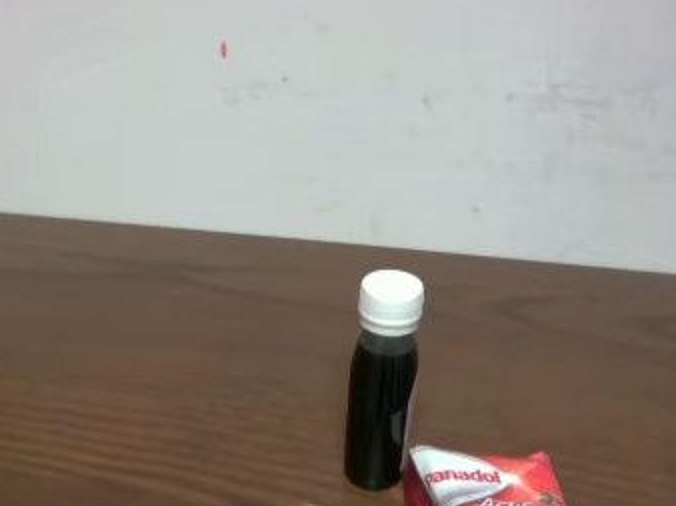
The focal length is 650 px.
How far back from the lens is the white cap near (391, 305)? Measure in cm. Somewhere near 29.6 cm.
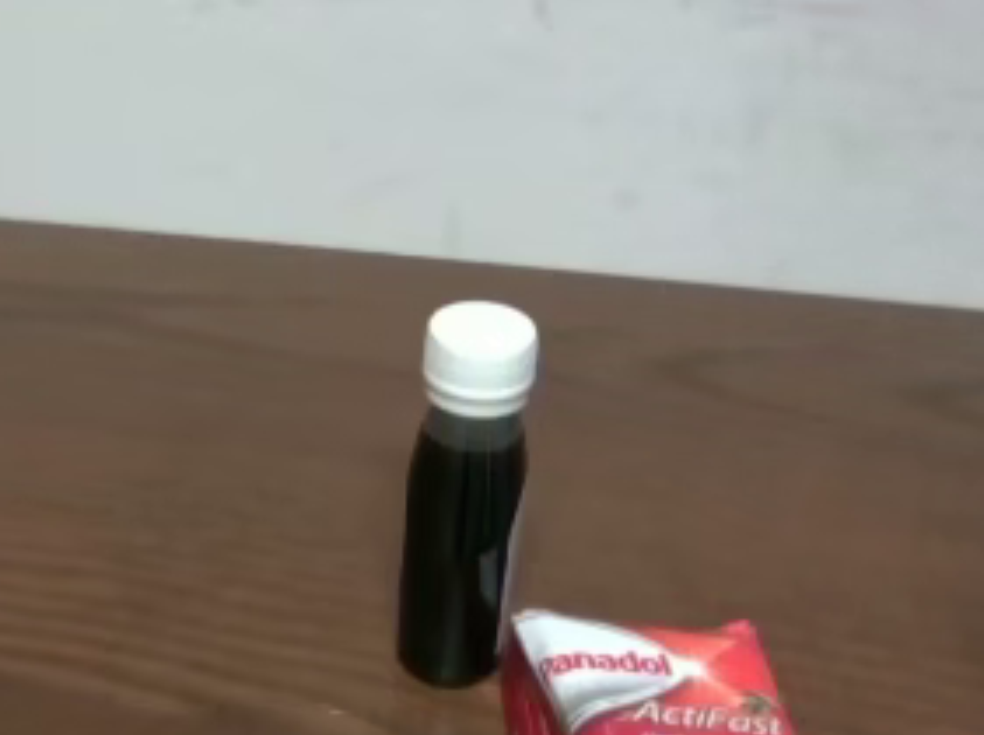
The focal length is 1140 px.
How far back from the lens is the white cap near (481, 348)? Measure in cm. Somewhere near 29.7 cm.
